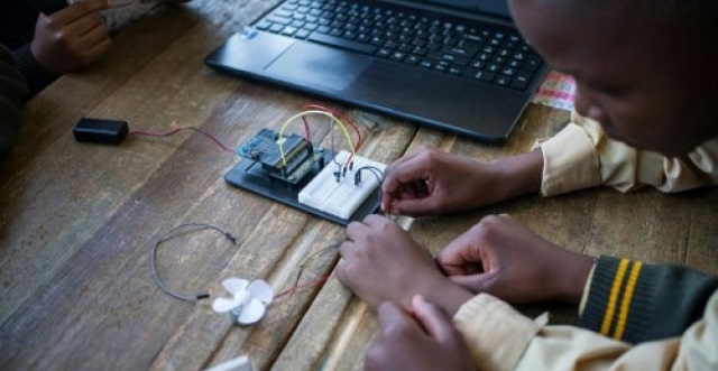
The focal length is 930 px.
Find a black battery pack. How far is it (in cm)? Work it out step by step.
Position in the image: (100, 130)
Endpoints: (72, 130), (128, 131)
Apparent size = √((128 − 72)² + (131 − 130)²) = 56 px
Real size ≈ 6.4 cm
Distance from the camera = focal length × real size ÷ apparent size = 930 × 6.4 ÷ 56 = 106.3 cm
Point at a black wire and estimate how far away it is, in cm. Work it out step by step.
Position in the image: (175, 235)
Endpoints: (164, 290), (202, 223)
Apparent size = √((202 − 164)² + (290 − 223)²) = 77 px
Real size ≈ 7.8 cm
Distance from the camera = focal length × real size ÷ apparent size = 930 × 7.8 ÷ 77 = 94.2 cm
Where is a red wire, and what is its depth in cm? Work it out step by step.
Position in the image: (180, 129)
Endpoints: (130, 130), (233, 151)
Apparent size = √((233 − 130)² + (151 − 130)²) = 105 px
Real size ≈ 12.1 cm
Distance from the camera = focal length × real size ÷ apparent size = 930 × 12.1 ÷ 105 = 107.2 cm
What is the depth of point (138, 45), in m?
1.226
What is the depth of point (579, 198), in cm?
95.0
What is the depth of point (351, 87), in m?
1.084
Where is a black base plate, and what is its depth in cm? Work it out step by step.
Position in the image: (291, 192)
Endpoints: (227, 173), (377, 210)
Apparent size = √((377 − 227)² + (210 − 173)²) = 154 px
Real size ≈ 16.4 cm
Distance from the camera = focal length × real size ÷ apparent size = 930 × 16.4 ÷ 154 = 99.0 cm
